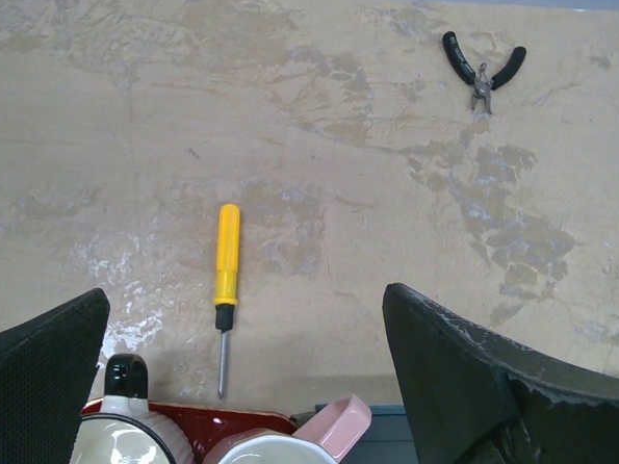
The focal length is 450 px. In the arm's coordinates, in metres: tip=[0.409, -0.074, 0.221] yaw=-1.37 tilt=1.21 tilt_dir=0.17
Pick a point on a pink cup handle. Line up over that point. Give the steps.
Pink cup handle: pixel (337, 427)
Where the gripper would land: (237, 351)
Offset right in the image ~ 0.053 m
Offset up in the image ~ -0.046 m
Image right, in the arm's axes = (cos(yaw), sin(yaw)) = (cos(-1.37), sin(-1.37)) = (0.199, -0.980)
Image up, in the arm's axes = (-sin(yaw), cos(yaw)) = (0.980, 0.199)
Move = offset right * image right + offset up * image up = 0.053 * (0.199, -0.980) + (-0.046) * (0.980, 0.199) = (-0.035, -0.061) m
Goal = tip + move = (0.409, -0.074) + (-0.035, -0.061) = (0.374, -0.135) m
Length of the move = sqrt((-0.035)**2 + (-0.061)**2) = 0.070 m
Already lined up (within 0.02 m)? 0.070 >= 0.02, so no
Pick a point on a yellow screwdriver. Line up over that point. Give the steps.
Yellow screwdriver: pixel (230, 213)
Where the gripper would land: (237, 351)
Offset right in the image ~ -0.008 m
Offset up in the image ~ 0.104 m
Image right, in the arm's axes = (cos(yaw), sin(yaw)) = (cos(-1.37), sin(-1.37)) = (0.199, -0.980)
Image up, in the arm's axes = (-sin(yaw), cos(yaw)) = (0.980, 0.199)
Move = offset right * image right + offset up * image up = -0.008 * (0.199, -0.980) + 0.104 * (0.980, 0.199) = (0.100, 0.029) m
Goal = tip + move = (0.409, -0.074) + (0.100, 0.029) = (0.509, -0.045) m
Length of the move = sqrt(0.100**2 + 0.029**2) = 0.104 m
Already lined up (within 0.02 m)? 0.104 >= 0.02, so no
